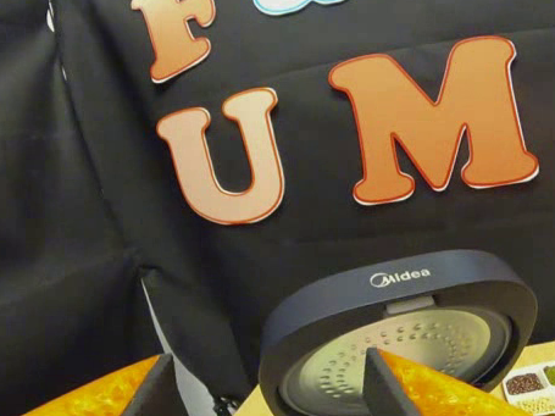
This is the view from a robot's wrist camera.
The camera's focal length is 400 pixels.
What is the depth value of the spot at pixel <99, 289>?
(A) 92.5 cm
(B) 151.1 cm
A

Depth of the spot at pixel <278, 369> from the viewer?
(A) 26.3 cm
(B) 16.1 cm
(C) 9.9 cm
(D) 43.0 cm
A

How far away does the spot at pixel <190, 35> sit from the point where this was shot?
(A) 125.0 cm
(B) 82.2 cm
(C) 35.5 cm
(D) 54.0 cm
B

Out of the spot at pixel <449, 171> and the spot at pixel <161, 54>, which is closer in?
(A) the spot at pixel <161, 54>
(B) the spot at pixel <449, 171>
B

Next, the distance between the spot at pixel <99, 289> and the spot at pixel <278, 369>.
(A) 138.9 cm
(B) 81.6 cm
B

